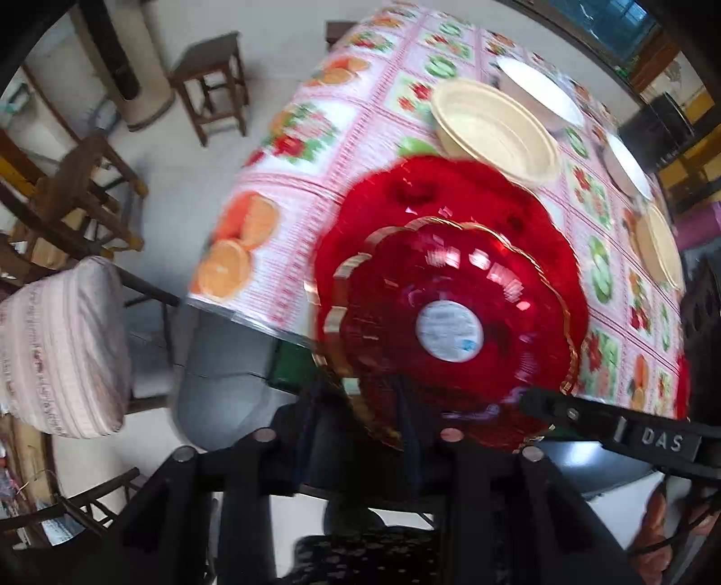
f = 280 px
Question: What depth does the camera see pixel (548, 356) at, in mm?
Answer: 148

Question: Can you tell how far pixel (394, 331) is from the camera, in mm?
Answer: 147

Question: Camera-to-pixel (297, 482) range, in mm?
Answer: 67

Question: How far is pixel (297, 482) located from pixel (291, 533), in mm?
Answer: 1041

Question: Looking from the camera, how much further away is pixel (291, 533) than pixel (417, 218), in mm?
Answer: 575

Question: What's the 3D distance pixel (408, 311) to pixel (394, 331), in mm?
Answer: 15

